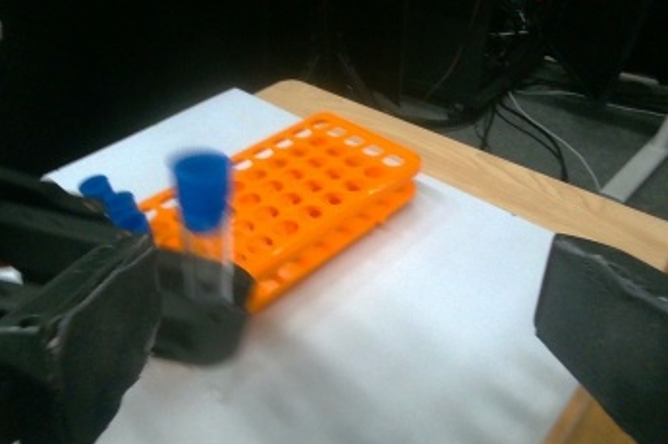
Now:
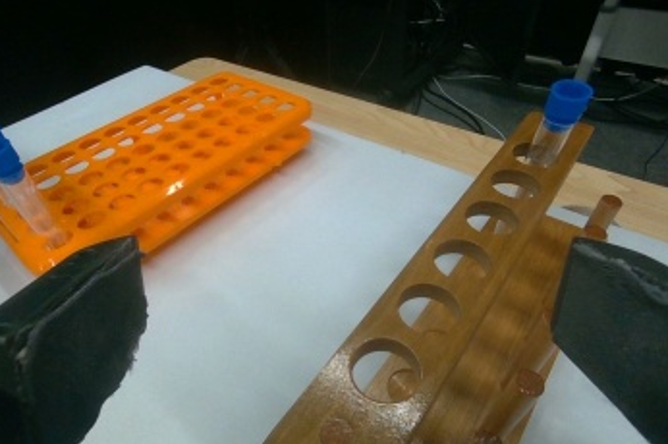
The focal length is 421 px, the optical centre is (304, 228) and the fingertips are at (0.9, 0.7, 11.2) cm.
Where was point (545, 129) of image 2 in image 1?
out of view
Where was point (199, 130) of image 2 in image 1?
[305, 181]
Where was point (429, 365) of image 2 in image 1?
out of view
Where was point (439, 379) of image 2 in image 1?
out of view
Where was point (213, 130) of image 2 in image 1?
[319, 182]
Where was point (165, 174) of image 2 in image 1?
[275, 230]
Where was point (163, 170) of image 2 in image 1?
[272, 226]
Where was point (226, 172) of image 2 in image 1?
[335, 230]
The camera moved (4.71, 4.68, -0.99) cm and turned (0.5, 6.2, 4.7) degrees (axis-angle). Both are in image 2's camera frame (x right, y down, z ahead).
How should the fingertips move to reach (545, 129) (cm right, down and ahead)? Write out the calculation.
Same point in image 1: out of view, so can't triangulate
Depth by eye ≈ 19.9 cm
Right of the camera = (x - centre x) · depth / focal length = (545 - 304) · 19.9 / 421 = 11.4 cm
Down from the camera = (y - centre y) · depth / focal length = (129 - 228) · 19.9 / 421 = -4.7 cm
From the fingertips = (right, down, depth) - fingertips = (11.4, -4.7, 19.9) - (0.9, 0.7, 11.2) = (10.5, -5.4, 8.7) cm
Would closing now pinch that exact spot? no
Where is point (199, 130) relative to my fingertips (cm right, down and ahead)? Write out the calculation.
Same point in image 1: (305, 181)
Lens distortion: small
With the camera's turn undone = (305, 181) rotated by (-0.5, -6.2, -4.7) degrees = (256, 186)
Parallax in x = 256 - 199 = 57 px
Pixels from centre = 256 - 304 = -48 px
Depth = (focal length · move right - pixels from centre · move ahead) / parallax = (421 · 4.71 - (-48) · (-0.99)) / 57 = (1982.91 - 47.52) / 57 = 1935.39 / 57 = 34.0 cm
Right of the camera = (x - centre x) · depth / focal length = (199 - 304) · 34.0 / 421 = -8.5 cm
Down from the camera = (y - centre y) · depth / focal length = (130 - 228) · 34.0 / 421 = -7.9 cm
From the fingertips = (right, down, depth) - fingertips = (-8.5, -7.9, 34.0) - (0.9, 0.7, 11.2) = (-9.4, -8.6, 22.8) cm
Would closing now pinch that exact spot? no
